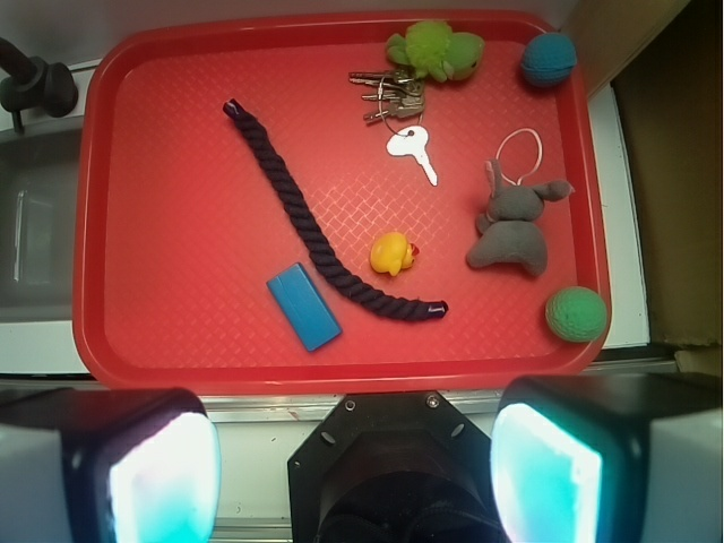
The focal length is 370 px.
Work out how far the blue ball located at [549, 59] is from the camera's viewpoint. 27.6 cm
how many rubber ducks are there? there is one rubber duck.
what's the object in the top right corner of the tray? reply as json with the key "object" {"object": "blue ball"}
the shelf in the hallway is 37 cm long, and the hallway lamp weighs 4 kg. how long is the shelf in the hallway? the shelf in the hallway is 37 cm long.
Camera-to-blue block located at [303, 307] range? 29.5 cm
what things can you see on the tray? there's a dark rope, a bunch of keys, a green plush toy, a blue ball, a green ball, a grey bunny toy, a yellow rubber duck and a blue block.
